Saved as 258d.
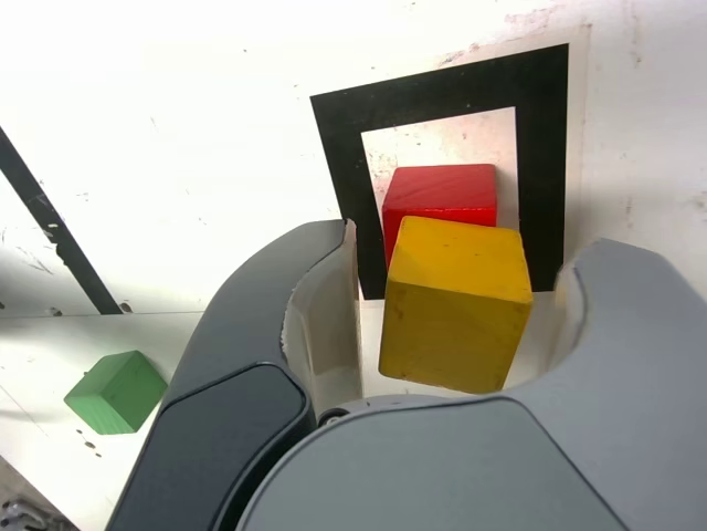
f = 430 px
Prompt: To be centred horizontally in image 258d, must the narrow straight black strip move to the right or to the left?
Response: right

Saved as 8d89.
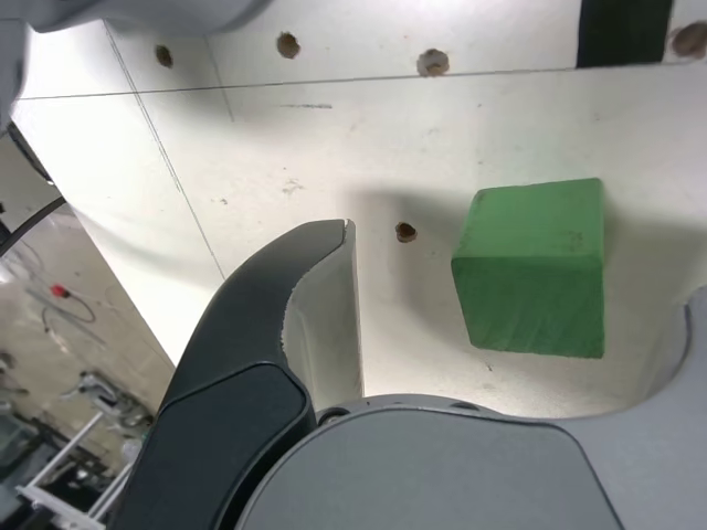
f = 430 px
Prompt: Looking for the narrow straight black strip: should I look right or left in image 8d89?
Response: right

